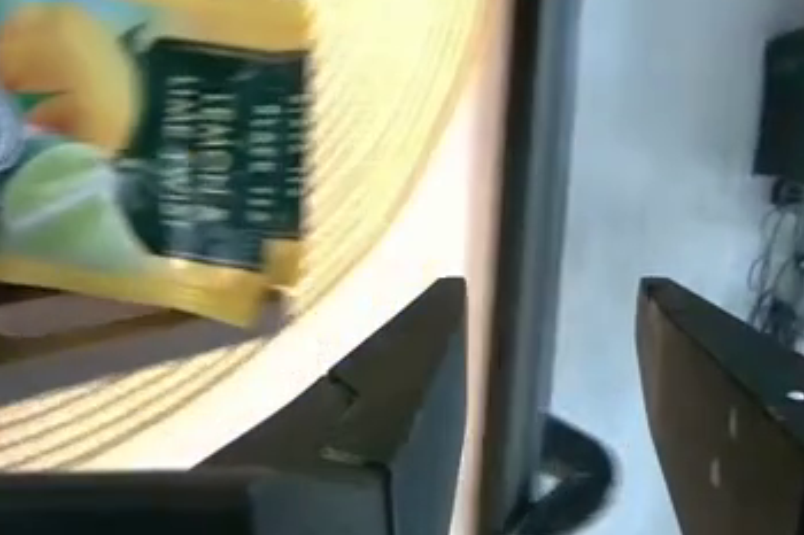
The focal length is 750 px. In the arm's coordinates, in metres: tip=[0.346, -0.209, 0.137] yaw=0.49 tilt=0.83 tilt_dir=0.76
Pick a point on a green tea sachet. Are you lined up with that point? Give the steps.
Green tea sachet: at (111, 127)
Spot straight below the gripper: (315, 243)
Offset right in the picture ≈ -0.033 m
Offset up in the picture ≈ 0.025 m
Picture right, in the arm's axes = (cos(yaw), sin(yaw)) = (cos(0.49), sin(0.49)) = (0.882, 0.471)
Picture up, in the arm's axes = (-sin(yaw), cos(yaw)) = (-0.471, 0.882)
Move = offset right * picture right + offset up * picture up = -0.033 * (0.882, 0.471) + 0.025 * (-0.471, 0.882) = (-0.041, 0.007) m
Target = tip + move = (0.346, -0.209) + (-0.041, 0.007) = (0.305, -0.202) m
Distance to move = sqrt((-0.041)^2 + 0.007^2) = 0.042 m
Lined up (within 0.02 m)? 0.042 >= 0.02, so no
